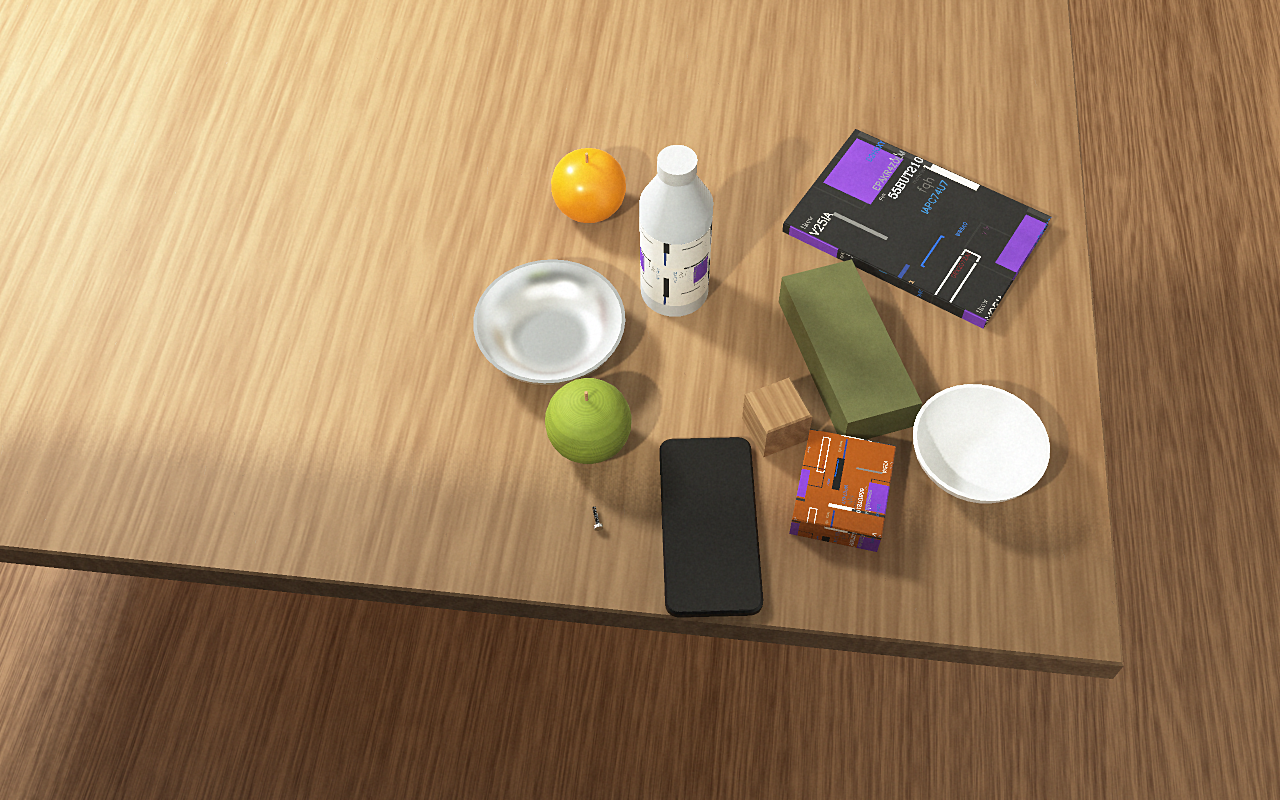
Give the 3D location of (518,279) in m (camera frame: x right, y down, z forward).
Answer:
(-0.101, -0.101, 1.107)

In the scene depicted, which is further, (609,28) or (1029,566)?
(609,28)

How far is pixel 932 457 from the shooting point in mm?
1029

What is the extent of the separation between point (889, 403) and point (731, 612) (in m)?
0.207

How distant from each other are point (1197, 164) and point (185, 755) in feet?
5.397

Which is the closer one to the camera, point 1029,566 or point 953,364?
point 1029,566

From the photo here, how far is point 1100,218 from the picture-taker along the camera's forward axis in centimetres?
195.8

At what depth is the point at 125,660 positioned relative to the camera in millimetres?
1604

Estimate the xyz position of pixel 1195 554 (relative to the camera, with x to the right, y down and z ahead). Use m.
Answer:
(0.698, 0.194, 1.666)

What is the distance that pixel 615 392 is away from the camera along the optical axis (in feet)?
3.314

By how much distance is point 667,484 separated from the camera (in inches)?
40.05

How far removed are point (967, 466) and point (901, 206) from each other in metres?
0.258

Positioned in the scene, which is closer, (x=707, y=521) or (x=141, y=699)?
(x=707, y=521)

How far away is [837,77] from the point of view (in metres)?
1.260

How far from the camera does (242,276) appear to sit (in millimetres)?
1139

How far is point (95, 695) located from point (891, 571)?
1.051m

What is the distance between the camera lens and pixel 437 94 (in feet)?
4.110
